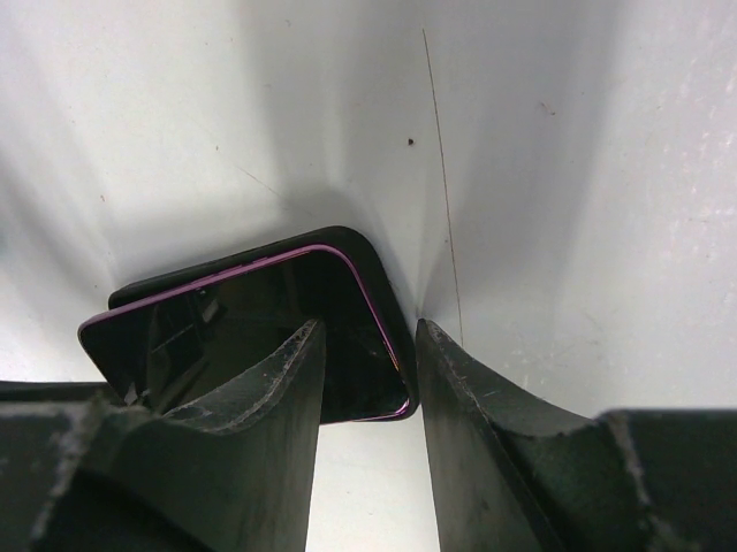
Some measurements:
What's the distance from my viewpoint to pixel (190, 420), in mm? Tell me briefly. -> Close to 70 mm.
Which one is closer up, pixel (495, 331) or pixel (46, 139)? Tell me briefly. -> Going with pixel (495, 331).
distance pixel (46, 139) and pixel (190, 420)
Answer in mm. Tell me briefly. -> Around 189 mm.
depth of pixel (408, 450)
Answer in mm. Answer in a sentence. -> That's 193 mm.
